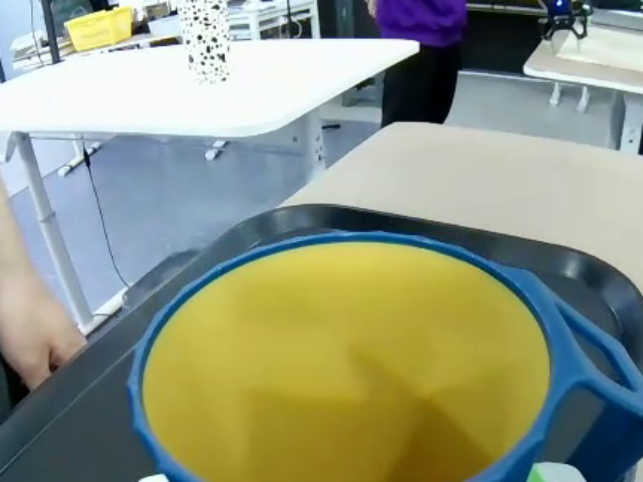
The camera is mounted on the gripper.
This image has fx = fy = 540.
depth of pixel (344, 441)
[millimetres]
143

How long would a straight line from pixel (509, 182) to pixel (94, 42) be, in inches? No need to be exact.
121

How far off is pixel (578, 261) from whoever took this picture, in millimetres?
297

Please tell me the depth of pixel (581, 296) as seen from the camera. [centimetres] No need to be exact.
28

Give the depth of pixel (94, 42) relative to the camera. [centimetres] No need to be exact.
286

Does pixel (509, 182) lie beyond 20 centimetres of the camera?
Yes

